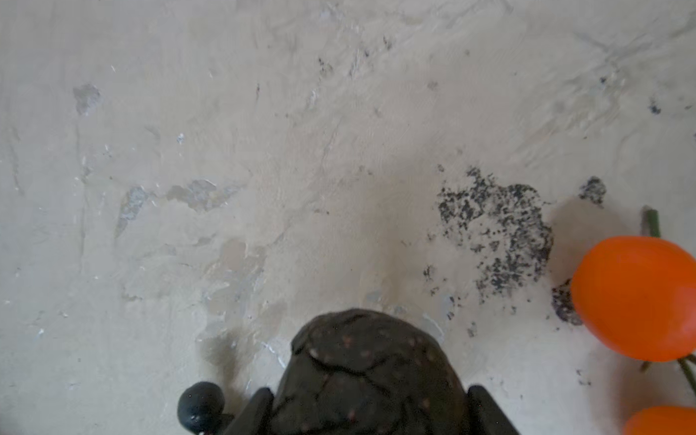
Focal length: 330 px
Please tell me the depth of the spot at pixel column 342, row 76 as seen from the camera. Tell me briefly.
The depth of the spot at pixel column 342, row 76 is 7.0in.

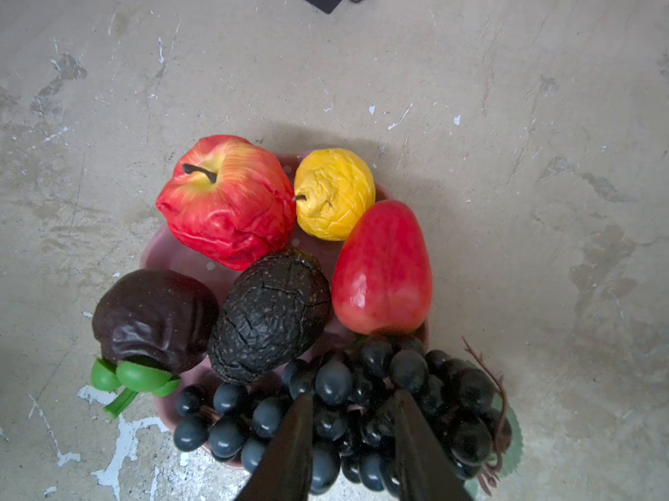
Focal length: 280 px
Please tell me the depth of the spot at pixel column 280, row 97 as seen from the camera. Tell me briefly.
The depth of the spot at pixel column 280, row 97 is 9.6in.

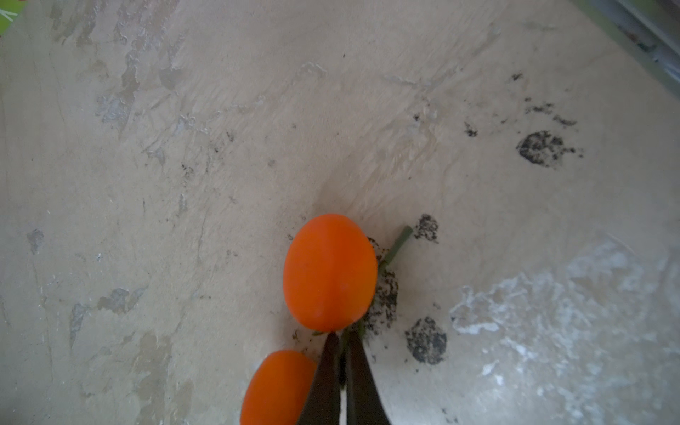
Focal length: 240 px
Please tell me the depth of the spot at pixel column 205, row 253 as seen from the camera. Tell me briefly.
The depth of the spot at pixel column 205, row 253 is 5.6in.

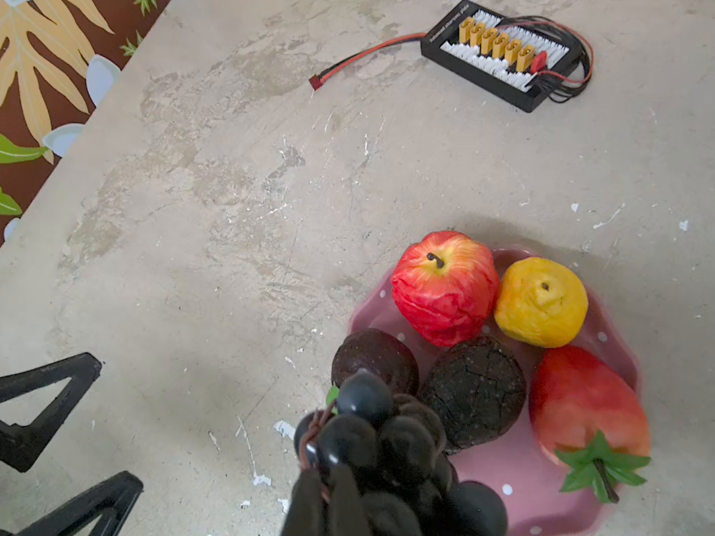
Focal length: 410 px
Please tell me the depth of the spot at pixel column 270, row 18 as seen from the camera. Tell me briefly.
The depth of the spot at pixel column 270, row 18 is 21.4in.

